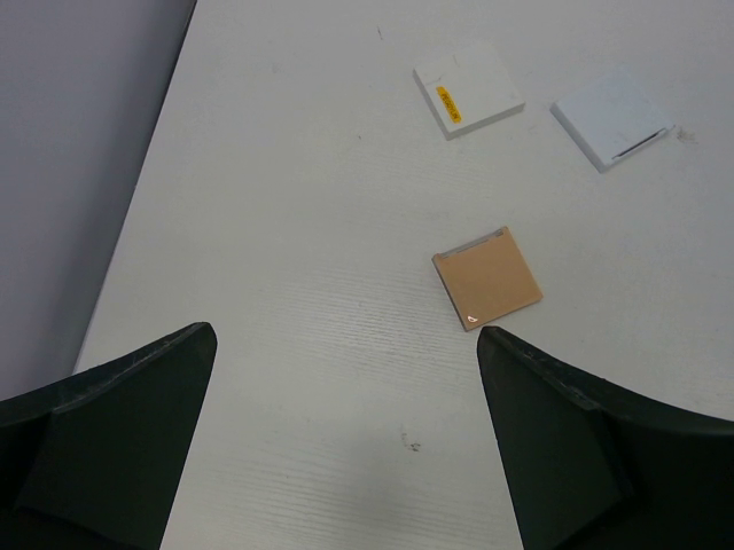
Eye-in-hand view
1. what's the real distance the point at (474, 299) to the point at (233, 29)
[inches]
13.9
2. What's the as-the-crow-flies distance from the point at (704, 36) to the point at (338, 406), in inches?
18.5
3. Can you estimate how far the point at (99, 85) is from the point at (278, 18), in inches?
7.1
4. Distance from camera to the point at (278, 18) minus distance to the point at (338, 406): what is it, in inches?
3.6
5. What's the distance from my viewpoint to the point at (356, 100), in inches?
16.3
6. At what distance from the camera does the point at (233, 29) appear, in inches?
17.4
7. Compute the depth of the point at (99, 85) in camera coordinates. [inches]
15.1
